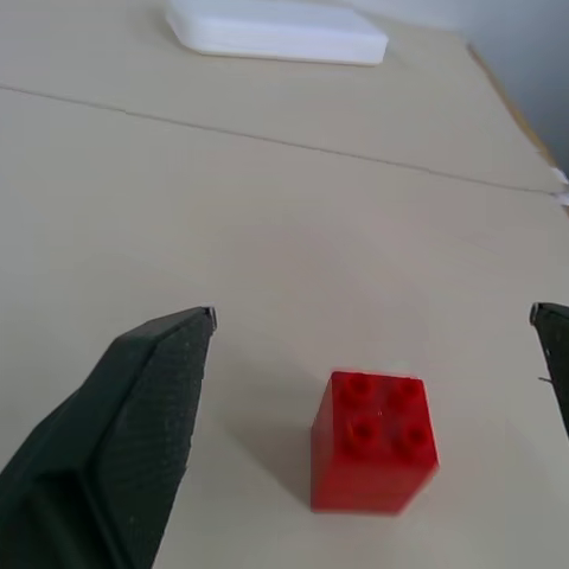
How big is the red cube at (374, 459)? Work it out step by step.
Real span ≈ 4.3 cm
Edges: (374, 373), (374, 512)
Span in the image = 512 - 373 = 139 px
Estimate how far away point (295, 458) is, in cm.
15.0
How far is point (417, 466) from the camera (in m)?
0.123
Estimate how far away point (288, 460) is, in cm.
14.9
